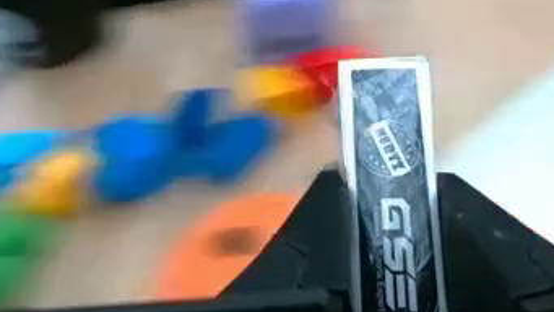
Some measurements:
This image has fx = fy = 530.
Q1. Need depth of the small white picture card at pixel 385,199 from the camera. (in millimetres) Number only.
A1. 89

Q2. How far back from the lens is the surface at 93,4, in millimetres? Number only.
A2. 544

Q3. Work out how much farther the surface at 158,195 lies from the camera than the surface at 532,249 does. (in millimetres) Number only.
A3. 329

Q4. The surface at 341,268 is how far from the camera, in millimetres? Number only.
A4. 68

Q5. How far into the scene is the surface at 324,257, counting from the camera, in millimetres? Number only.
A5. 70

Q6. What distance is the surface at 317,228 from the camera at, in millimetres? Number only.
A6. 79

